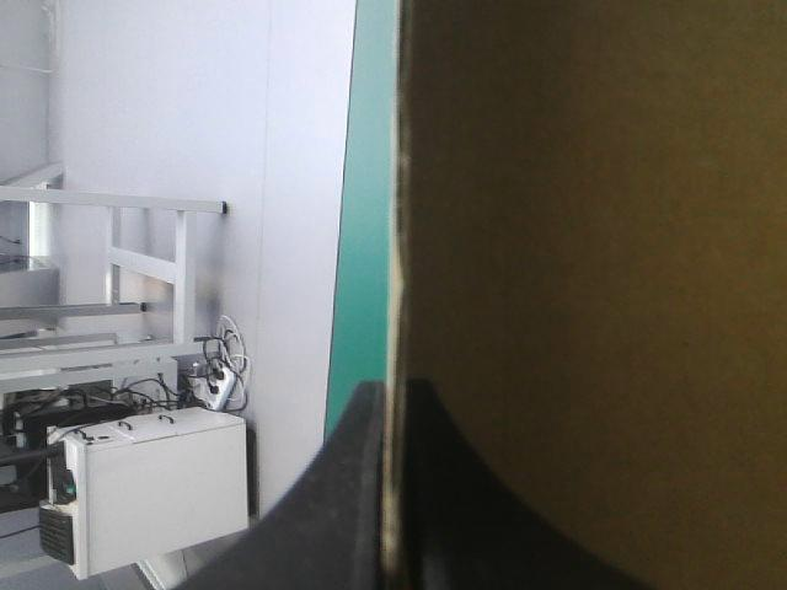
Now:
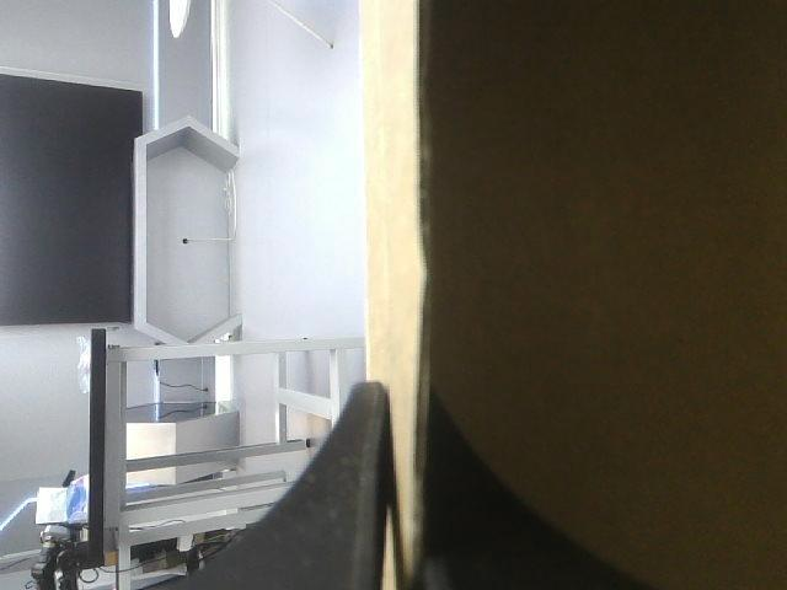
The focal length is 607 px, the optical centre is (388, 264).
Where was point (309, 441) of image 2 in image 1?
[144, 306]
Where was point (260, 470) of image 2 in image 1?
[84, 331]
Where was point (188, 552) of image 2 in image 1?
[3, 411]
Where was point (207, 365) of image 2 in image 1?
[18, 212]
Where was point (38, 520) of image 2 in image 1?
out of view
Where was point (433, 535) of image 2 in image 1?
on the gripper
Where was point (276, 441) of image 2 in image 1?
[105, 303]
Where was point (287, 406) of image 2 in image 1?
[120, 266]
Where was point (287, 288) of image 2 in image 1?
[123, 137]
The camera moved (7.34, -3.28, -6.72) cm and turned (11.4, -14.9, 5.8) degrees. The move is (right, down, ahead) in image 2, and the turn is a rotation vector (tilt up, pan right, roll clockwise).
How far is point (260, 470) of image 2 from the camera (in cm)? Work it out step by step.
Match in image 1: (84, 331)
Lens distortion: small
Corrected for the turn = (84, 331) rotated by (-11.4, 14.9, -5.8) degrees = (267, 468)
Disparity in x = 267 - 260 = 7 px, too small to triangulate
Depth by eye: about 349.1 cm
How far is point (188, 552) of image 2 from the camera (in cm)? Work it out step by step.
Match in image 1: (3, 411)
Lens distortion: small
Corrected for the turn = (3, 411) rotated by (-11.4, 14.9, -5.8) degrees = (199, 551)
Disparity in x = 199 - 188 = 11 px
Pixels from centre = 199 - 388 = -189 px
Depth = (focal length * move right - pixels from centre * move ahead) / disparity = (607 * 7.34 - (-189) * (-6.72)) / 11 = (4455.38 - 1270.08) / 11 = 3185.3 / 11 = 289.6 cm
